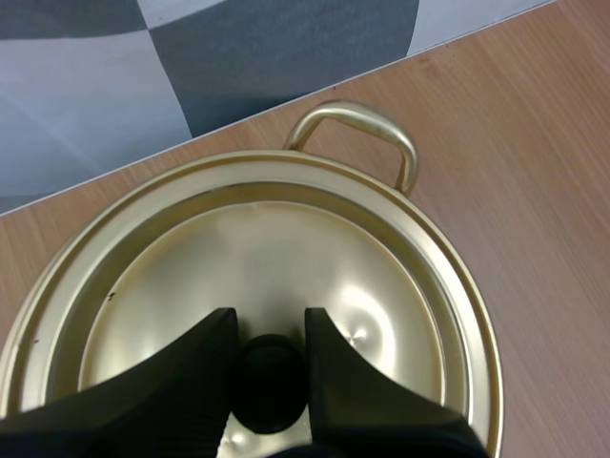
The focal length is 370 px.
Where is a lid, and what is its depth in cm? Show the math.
Position in the image: (270, 234)
Opposite edges: (63, 249), (474, 283)
Apparent size = √((474 − 63)² + (283 − 249)²) = 412 px
Physical size ≈ 15.5 cm
Depth = focal length × physical size ÷ apparent size = 370 × 15.5 ÷ 412 = 13.9 cm
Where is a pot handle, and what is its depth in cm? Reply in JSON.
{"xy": [356, 114], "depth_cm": 14.0}
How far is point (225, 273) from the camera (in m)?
0.145
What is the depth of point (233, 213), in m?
0.148
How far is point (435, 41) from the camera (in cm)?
26.1
